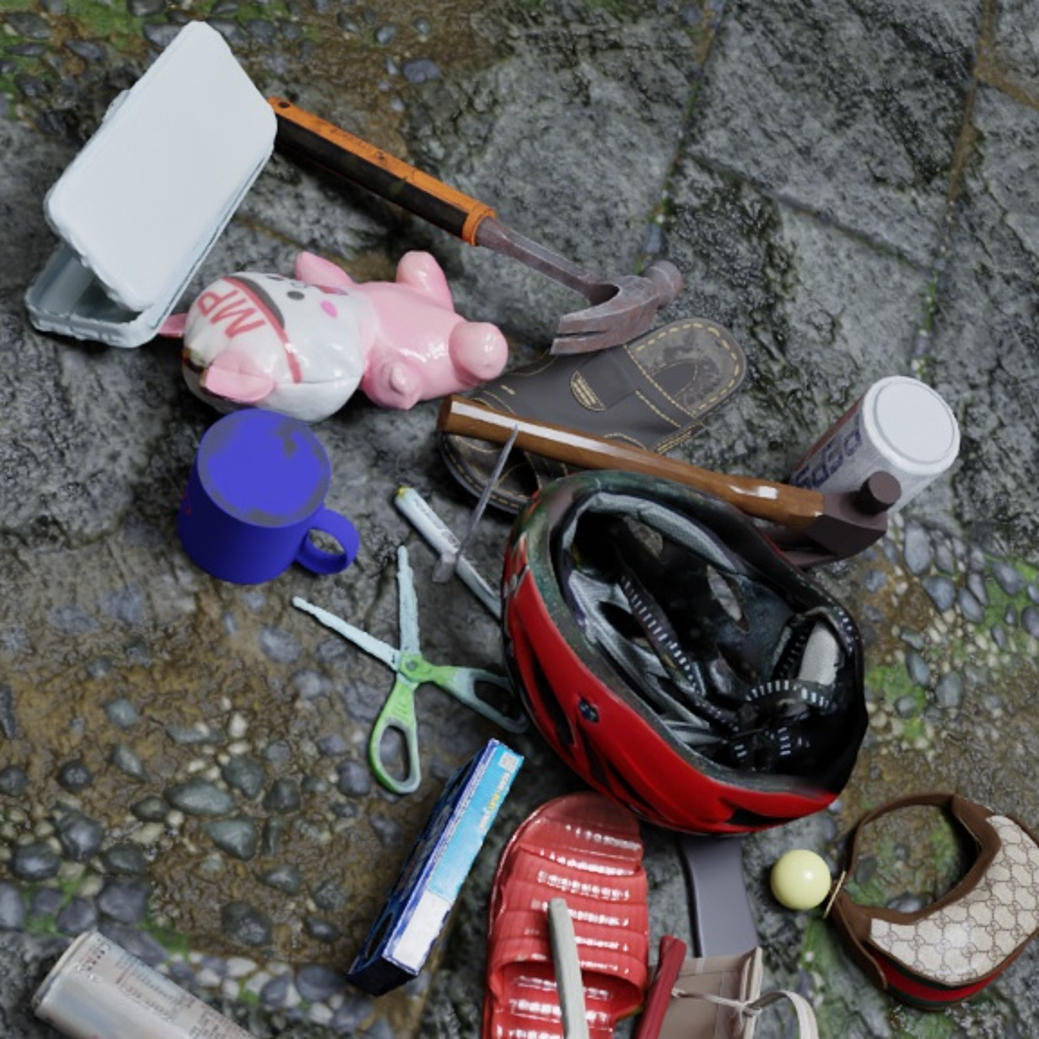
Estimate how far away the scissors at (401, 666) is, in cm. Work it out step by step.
Edge pixels: (298, 596), (394, 793)
True size across the view: about 14.2 cm
Size in pixels = sqrt((394 - 298)^2 + (793 - 596)^2) = 219 px
Focal length: about 1650 px
Distance = focal length * true size / size in pixels = 1650 * 14.2 / 219 = 107.0 cm
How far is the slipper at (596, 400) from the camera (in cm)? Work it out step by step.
Edge pixels: (445, 467), (743, 352)
True size across the view: about 22.5 cm
Size in pixels = sqrt((743 - 445)^2 + (467 - 352)^2) = 319 px
Distance = focal length * true size / size in pixels = 1650 * 22.5 / 319 = 116.4 cm
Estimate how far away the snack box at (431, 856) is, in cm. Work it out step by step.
Edge pixels: (504, 744), (373, 995)
True size across the view: about 16.8 cm
Size in pixels = sqrt((504 - 373)^2 + (995 - 744)^2) = 283 px
Distance = focal length * true size / size in pixels = 1650 * 16.8 / 283 = 98.0 cm
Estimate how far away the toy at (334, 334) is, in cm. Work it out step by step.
Edge pixels: (181, 368), (498, 328)
True size across the view: about 21.0 cm
Size in pixels = sqrt((498 - 181)^2 + (368 - 328)^2) = 320 px
Distance = focal length * true size / size in pixels = 1650 * 21.0 / 320 = 108.3 cm
